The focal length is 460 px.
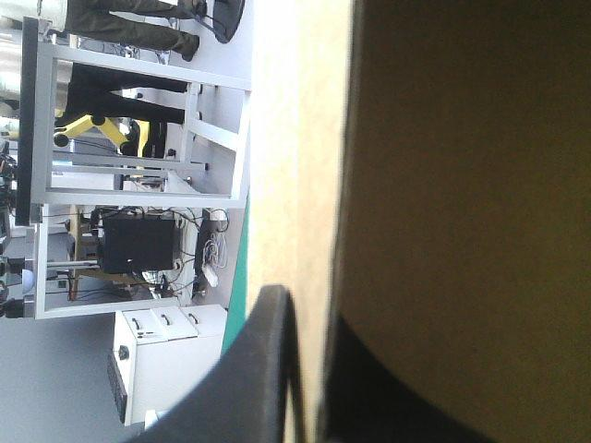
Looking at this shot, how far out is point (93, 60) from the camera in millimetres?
1602

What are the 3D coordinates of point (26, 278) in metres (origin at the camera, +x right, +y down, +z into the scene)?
(-1.481, 0.445, 2.575)

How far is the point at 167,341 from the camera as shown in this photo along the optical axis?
2016mm

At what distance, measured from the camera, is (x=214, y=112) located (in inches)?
101.28

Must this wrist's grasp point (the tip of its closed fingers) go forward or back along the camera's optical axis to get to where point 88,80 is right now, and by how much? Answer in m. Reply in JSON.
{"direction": "forward", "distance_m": 2.277}

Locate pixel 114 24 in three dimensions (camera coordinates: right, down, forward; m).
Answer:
(-0.907, -0.897, 2.366)

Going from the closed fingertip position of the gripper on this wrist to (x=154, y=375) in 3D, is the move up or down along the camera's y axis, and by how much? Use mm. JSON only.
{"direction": "down", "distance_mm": 739}

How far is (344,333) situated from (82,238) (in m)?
3.000

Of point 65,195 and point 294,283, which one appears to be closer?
point 294,283

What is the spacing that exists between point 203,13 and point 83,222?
4.728ft

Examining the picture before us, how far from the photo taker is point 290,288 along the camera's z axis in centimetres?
11.0

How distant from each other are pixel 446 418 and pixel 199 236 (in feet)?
8.127

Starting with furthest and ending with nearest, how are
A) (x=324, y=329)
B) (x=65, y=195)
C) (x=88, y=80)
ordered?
(x=88, y=80)
(x=65, y=195)
(x=324, y=329)

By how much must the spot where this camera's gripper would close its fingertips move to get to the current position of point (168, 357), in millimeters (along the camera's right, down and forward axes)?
(-544, 670, 1905)

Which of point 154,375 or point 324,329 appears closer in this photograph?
point 324,329

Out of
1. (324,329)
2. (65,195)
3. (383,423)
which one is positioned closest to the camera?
(383,423)

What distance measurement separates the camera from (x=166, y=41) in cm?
259.2

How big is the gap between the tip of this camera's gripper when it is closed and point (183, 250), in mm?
2584

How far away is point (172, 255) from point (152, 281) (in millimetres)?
364

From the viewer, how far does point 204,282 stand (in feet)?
8.386

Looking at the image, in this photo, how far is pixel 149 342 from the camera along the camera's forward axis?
1.972 m

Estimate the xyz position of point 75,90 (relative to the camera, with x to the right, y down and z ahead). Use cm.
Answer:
(-112.3, -56.1, 239.1)

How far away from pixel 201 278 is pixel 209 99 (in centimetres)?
102.5

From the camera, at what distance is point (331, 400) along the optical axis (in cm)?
6.9

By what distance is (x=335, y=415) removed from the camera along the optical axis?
6.4cm

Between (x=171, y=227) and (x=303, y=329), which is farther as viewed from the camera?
(x=171, y=227)

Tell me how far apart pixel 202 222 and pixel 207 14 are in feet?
3.926
